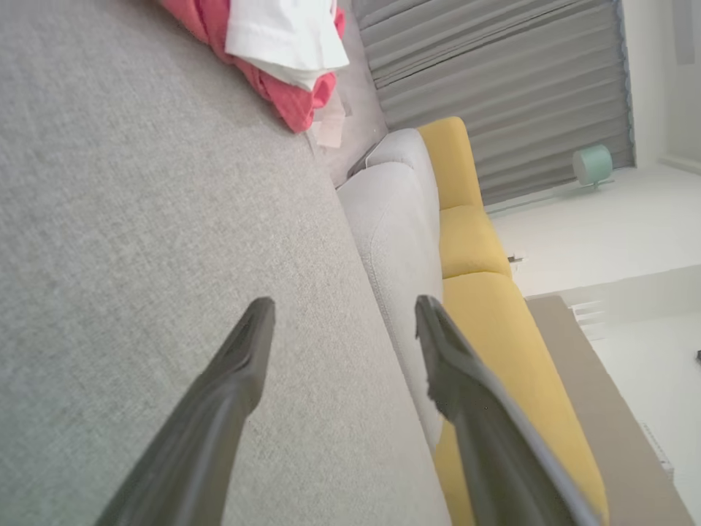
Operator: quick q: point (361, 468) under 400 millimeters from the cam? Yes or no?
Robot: Yes
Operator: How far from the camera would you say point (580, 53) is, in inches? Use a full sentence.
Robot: From where the picture was taken, point (580, 53) is about 119.8 inches away.
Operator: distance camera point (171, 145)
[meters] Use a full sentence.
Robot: In camera coordinates, point (171, 145) has a depth of 0.169 meters.
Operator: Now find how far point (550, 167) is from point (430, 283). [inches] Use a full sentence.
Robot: Taking depth into account, point (430, 283) and point (550, 167) are 121.7 inches apart.
